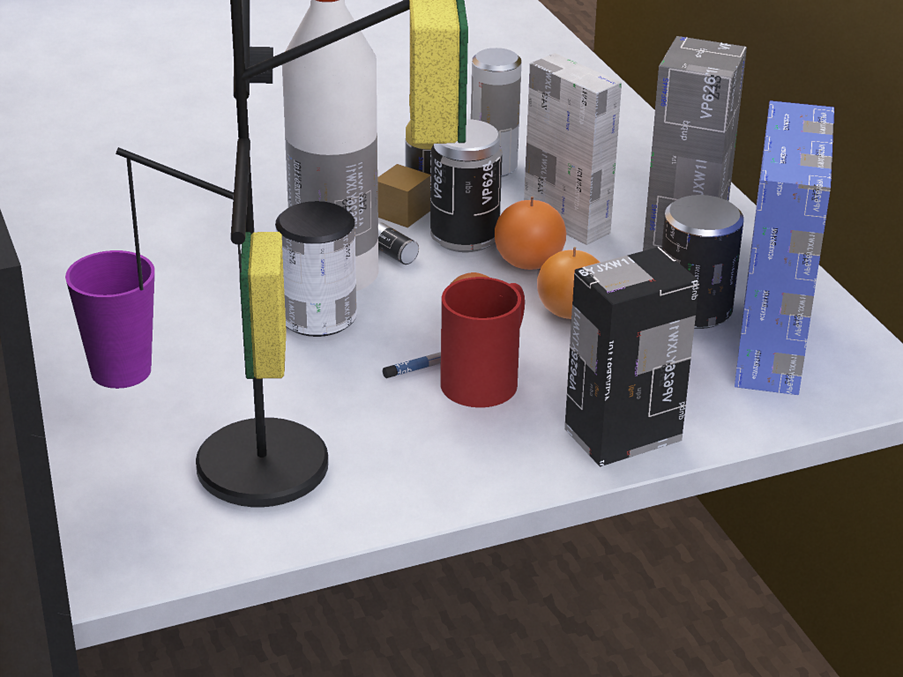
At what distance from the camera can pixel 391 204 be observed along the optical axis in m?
1.853

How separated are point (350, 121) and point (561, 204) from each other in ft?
0.941

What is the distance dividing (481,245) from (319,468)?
1.311ft

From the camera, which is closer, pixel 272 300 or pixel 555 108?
pixel 272 300

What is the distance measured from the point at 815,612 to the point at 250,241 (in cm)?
145.6

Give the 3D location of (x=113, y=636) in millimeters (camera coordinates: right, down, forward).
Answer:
(-263, 232, 1381)

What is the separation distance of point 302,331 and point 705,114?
44.1 cm

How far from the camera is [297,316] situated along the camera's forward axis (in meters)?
1.673

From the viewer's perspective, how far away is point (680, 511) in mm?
2748

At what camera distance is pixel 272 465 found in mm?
1500

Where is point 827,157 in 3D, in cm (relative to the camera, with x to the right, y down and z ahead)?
(32.6, -15.7, 153.9)

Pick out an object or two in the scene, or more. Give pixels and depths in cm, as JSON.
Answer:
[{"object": "mug", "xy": [481, 342], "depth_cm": 155.6}, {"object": "sponge", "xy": [263, 305], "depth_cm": 124.3}]

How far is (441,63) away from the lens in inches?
49.52

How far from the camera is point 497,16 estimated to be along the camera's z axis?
230.5 centimetres

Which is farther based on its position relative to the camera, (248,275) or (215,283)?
(215,283)

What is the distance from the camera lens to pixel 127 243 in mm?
1822

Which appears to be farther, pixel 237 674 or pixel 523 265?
pixel 237 674

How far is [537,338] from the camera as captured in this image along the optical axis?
5.543 feet
